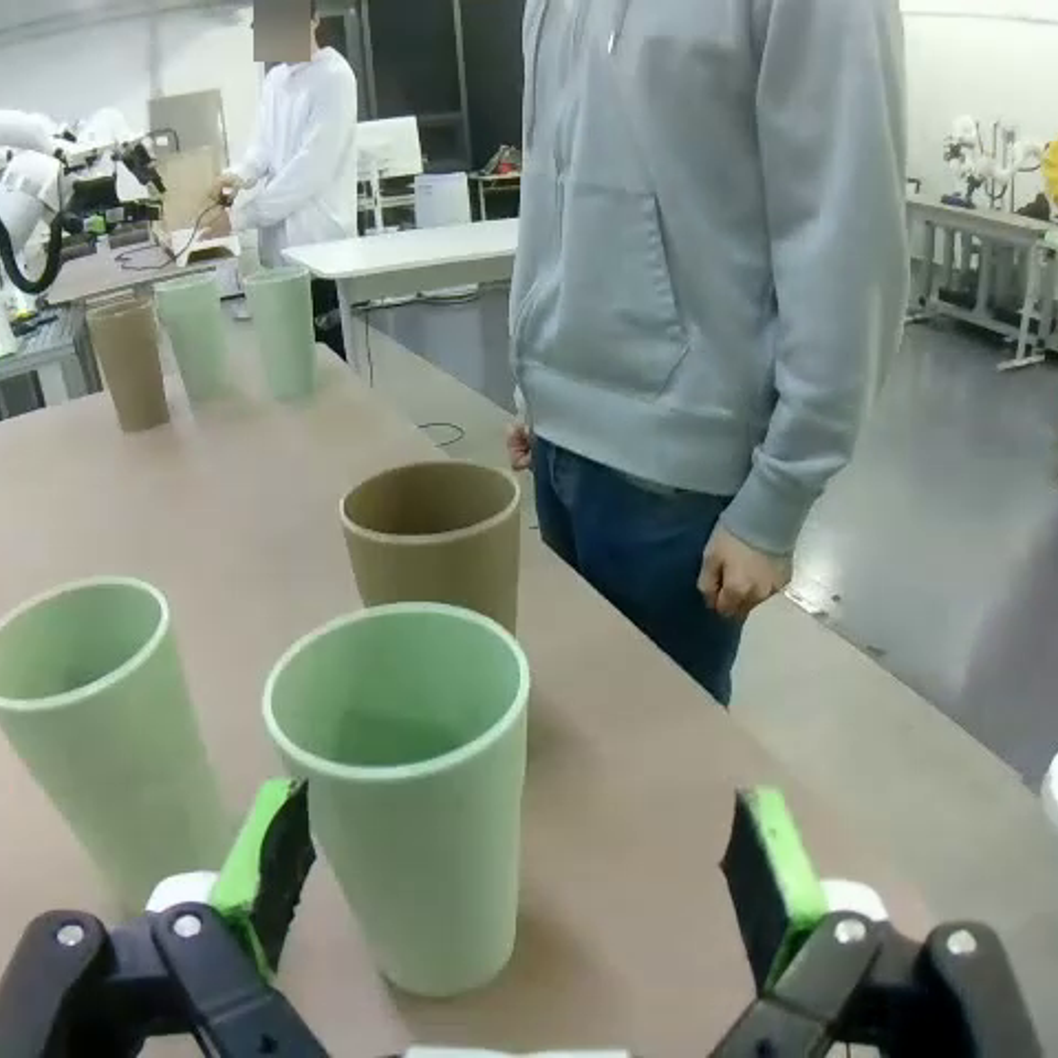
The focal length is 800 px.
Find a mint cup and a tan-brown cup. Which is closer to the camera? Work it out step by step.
Mint cup: at (395, 706), depth ≈ 30.7 cm
Tan-brown cup: at (411, 545), depth ≈ 34.1 cm
Compare the depths: 30.7 < 34.1
Closer: mint cup
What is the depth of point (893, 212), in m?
0.520
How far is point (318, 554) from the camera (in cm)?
66.1
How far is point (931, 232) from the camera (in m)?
4.173
